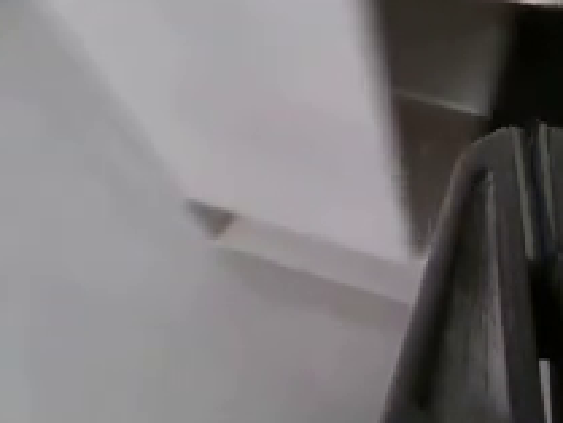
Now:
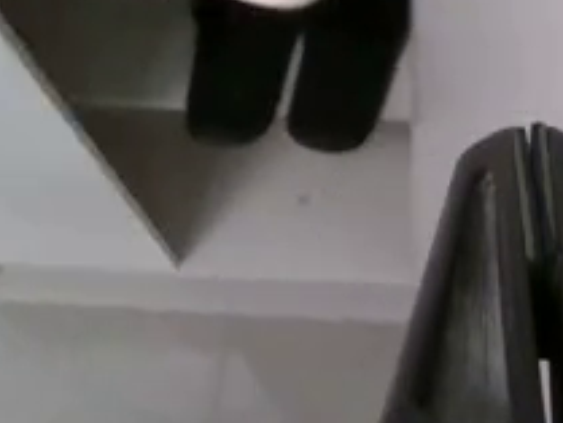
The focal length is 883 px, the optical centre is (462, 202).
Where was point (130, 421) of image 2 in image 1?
[325, 398]
